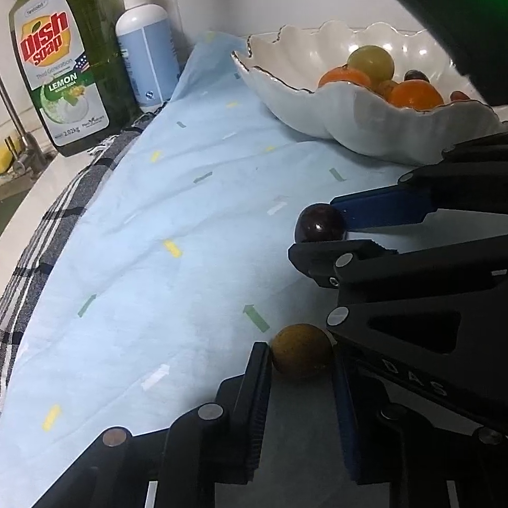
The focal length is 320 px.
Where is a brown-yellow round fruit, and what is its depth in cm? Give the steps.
Pixel: (303, 352)
Edge pixels: (295, 324), (308, 376)
Apparent span = √((308 − 295)² + (376 − 324)²) = 54 px
Physical span ≈ 2.0 cm
Depth = focal length × physical span / apparent span = 320 × 2.0 / 54 = 11.9 cm
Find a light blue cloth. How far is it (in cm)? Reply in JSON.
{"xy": [140, 324], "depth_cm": 13.8}
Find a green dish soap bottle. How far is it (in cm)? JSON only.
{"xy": [70, 64], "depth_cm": 20.7}
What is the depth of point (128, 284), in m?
0.153
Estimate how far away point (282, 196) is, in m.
0.189
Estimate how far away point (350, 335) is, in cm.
8.4
